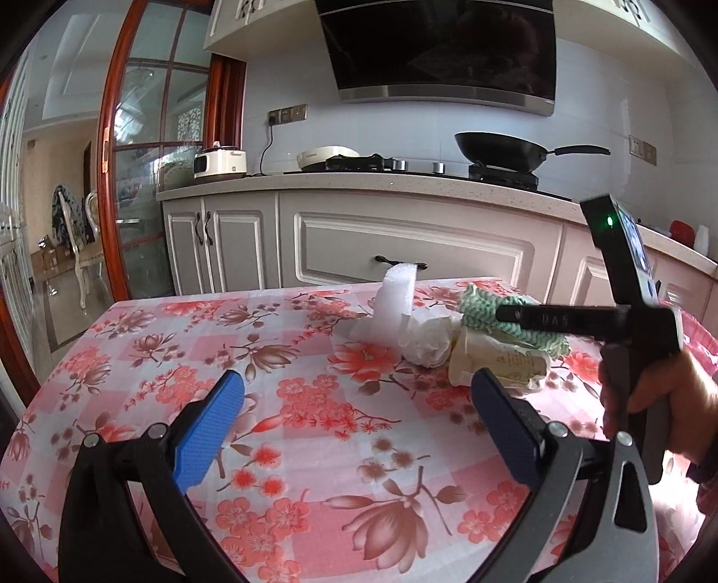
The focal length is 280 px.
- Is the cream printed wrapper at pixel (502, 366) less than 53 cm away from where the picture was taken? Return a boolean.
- true
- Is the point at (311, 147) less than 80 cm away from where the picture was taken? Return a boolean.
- false
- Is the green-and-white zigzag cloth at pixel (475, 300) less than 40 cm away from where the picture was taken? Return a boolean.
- true
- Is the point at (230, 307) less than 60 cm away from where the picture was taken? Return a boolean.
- true
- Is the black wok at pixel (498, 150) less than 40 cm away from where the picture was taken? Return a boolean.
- false
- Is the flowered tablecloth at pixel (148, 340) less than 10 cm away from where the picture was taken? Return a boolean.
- false
